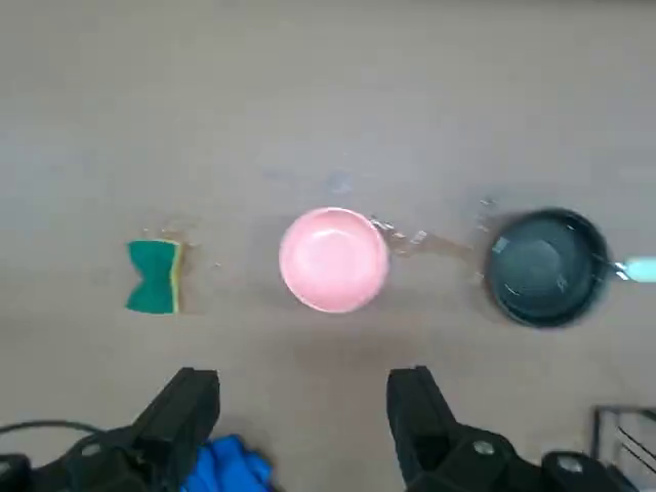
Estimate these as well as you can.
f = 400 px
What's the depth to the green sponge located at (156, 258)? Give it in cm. Approximately 54.8cm.
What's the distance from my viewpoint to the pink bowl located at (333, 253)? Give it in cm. Approximately 54.8cm.
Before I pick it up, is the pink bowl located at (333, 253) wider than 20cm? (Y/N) N.
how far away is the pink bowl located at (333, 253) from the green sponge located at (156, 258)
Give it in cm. Approximately 24.6cm.
